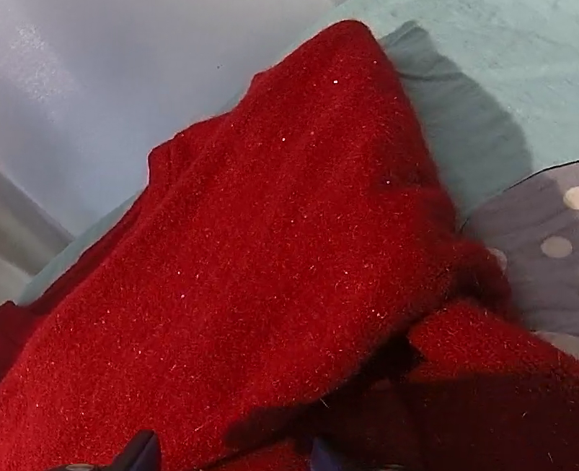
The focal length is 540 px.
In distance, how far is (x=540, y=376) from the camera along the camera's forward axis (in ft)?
0.383

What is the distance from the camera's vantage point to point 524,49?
231mm

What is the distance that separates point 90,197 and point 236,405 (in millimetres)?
370

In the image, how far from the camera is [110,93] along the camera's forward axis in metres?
0.441

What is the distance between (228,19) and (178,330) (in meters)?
0.307

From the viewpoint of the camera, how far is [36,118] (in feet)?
1.411

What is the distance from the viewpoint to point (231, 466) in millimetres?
177

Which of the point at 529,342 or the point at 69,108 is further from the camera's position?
the point at 69,108

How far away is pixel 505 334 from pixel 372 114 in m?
0.111

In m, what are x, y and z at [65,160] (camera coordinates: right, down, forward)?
(-0.201, -0.073, 0.460)

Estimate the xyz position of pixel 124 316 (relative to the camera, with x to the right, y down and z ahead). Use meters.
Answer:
(-0.084, 0.040, 0.265)

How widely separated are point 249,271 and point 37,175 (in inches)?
13.25

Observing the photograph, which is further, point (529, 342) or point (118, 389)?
point (118, 389)

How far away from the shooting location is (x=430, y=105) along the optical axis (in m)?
0.248

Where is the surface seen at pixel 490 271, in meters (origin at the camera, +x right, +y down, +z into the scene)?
(0.058, 0.009, 0.148)

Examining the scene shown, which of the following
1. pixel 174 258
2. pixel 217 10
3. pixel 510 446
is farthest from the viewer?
pixel 217 10

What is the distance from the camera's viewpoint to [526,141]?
0.652 ft

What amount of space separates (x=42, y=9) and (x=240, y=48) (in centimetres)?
17.1

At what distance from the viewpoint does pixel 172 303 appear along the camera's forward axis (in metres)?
0.243

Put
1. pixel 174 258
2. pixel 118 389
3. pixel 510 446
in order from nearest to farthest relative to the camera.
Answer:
1. pixel 510 446
2. pixel 118 389
3. pixel 174 258

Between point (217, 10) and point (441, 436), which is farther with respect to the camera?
point (217, 10)

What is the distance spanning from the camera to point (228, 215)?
249 millimetres
